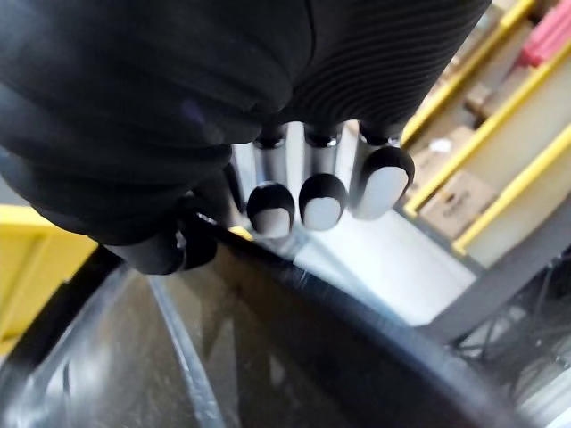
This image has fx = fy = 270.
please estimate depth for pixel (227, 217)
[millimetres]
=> 124 millimetres
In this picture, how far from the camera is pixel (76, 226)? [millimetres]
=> 73 millimetres
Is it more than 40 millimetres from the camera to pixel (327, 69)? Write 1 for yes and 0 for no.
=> 1
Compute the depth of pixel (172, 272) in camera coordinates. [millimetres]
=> 109 millimetres
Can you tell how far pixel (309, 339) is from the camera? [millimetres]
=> 102 millimetres
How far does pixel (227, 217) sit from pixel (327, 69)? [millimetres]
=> 78 millimetres
